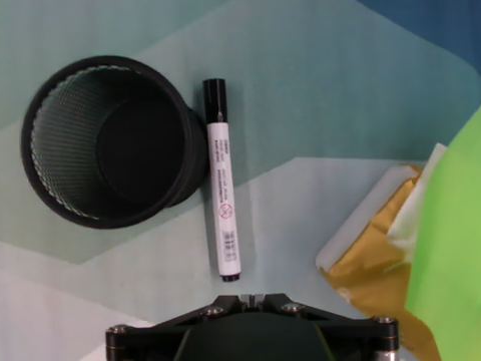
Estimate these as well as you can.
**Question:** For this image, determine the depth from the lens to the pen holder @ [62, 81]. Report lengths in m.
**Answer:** 0.237 meters

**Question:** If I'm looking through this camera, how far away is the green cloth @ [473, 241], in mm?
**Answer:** 262 millimeters

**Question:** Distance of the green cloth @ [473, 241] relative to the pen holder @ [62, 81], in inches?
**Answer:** 9.6 inches

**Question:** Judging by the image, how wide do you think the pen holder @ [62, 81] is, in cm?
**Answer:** 9.0 centimeters

